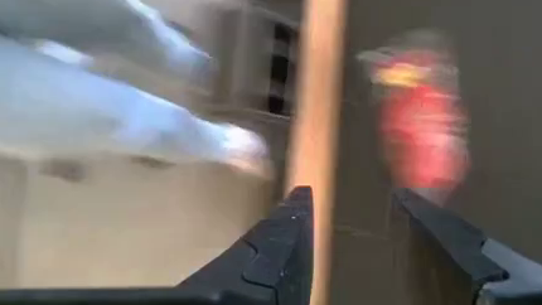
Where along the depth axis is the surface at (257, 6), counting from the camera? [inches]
About 6.9 in
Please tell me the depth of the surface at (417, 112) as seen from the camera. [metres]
About 0.177 m
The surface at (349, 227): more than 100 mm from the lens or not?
Yes
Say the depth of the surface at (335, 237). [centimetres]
About 20.1 cm
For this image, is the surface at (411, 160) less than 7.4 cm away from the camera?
No
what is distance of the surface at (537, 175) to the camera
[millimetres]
About 158 mm
